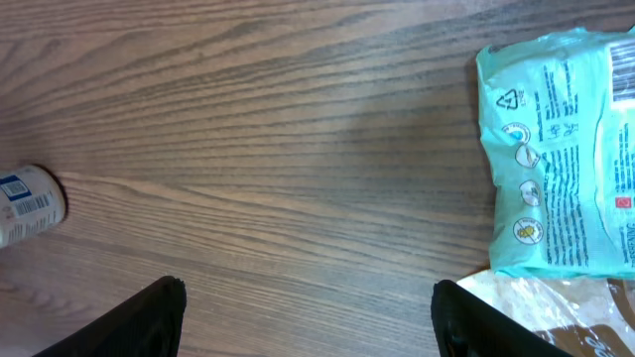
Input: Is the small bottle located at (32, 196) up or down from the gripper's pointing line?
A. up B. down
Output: B
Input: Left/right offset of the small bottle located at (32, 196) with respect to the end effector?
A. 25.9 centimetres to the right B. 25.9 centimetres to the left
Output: B
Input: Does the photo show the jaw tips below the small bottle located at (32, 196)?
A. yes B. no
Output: A
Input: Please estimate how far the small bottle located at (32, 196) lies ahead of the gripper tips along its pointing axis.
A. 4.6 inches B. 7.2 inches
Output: B
